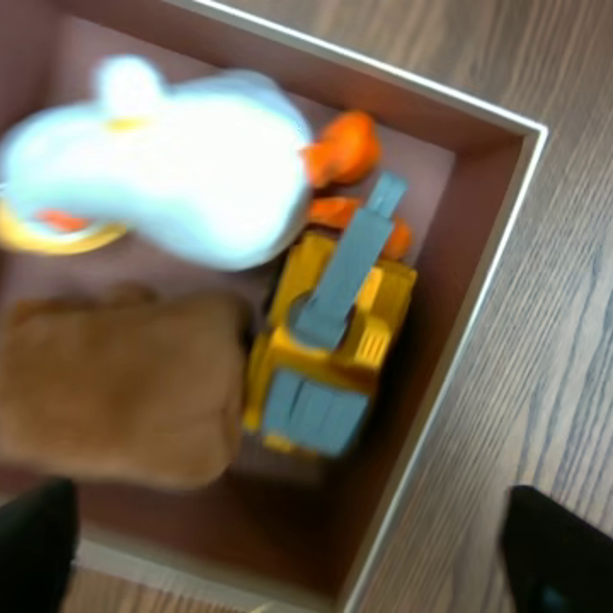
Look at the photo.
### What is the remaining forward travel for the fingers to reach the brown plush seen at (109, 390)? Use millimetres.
about 98 mm

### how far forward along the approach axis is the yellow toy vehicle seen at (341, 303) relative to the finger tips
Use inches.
about 4.1 in

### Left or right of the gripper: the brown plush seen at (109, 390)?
left

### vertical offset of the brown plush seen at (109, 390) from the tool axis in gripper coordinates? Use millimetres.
down by 44 mm

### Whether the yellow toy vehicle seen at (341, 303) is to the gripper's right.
yes

